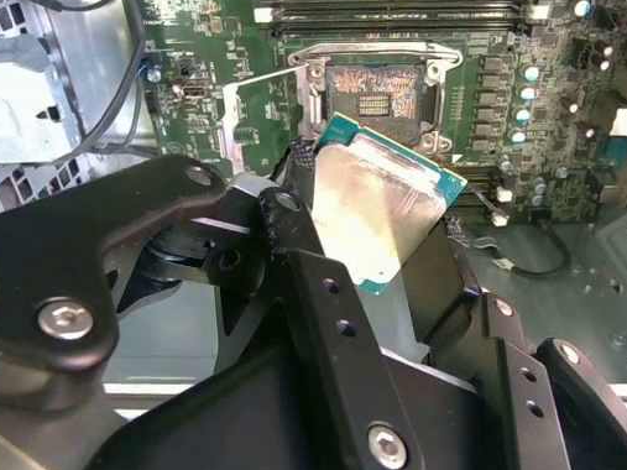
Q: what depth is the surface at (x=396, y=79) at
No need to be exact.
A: Approx. 0.29 metres
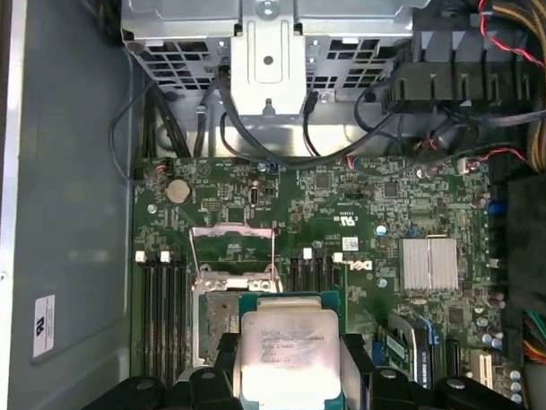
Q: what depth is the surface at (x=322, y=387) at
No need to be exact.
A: Approx. 0.15 metres
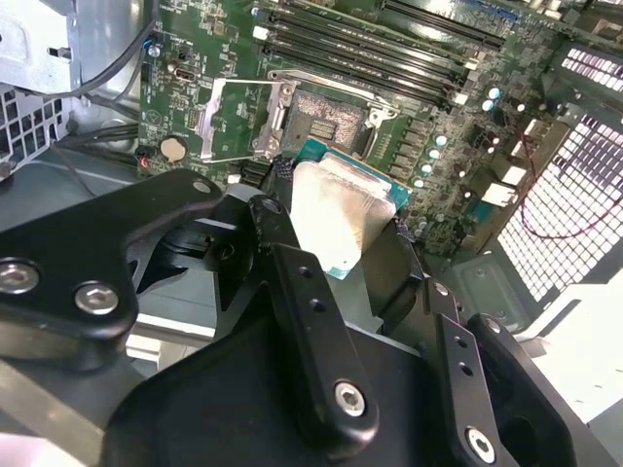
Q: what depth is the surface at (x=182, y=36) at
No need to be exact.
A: Approx. 0.27 metres
